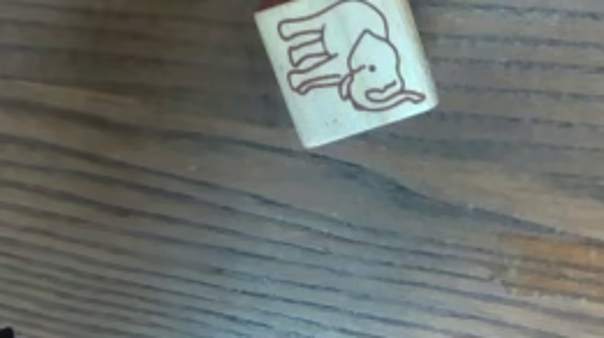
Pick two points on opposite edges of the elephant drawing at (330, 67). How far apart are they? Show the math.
Real size ≈ 2.2 cm
Endpoints: (290, 82), (393, 46)
Size in pixels = √((393 - 290)² + (82 - 46)²) = 109 px
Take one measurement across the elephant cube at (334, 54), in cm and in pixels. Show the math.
Real size ≈ 2.9 cm
Endpoints: (276, 74), (414, 28)
Size in pixels = √((414 - 276)² + (74 - 28)²) = 145 px
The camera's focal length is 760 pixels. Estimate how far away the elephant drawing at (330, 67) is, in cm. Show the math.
Depth = focal length · real size / size in pixels = 760 · 2.2 / 109 = 15.3 cm
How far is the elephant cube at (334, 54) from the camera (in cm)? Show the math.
Depth = focal length · real size / size in pixels = 760 · 2.9 / 145 = 15.2 cm
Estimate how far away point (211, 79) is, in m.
0.182
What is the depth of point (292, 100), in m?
0.153
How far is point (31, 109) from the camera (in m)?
0.183
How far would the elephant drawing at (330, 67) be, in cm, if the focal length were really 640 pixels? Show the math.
Depth = focal length · real size / size in pixels = 640 · 2.2 / 109 = 12.9 cm
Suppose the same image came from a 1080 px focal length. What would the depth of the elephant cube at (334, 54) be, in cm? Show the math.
Depth = focal length · real size / size in pixels = 1080 · 2.9 / 145 = 21.6 cm
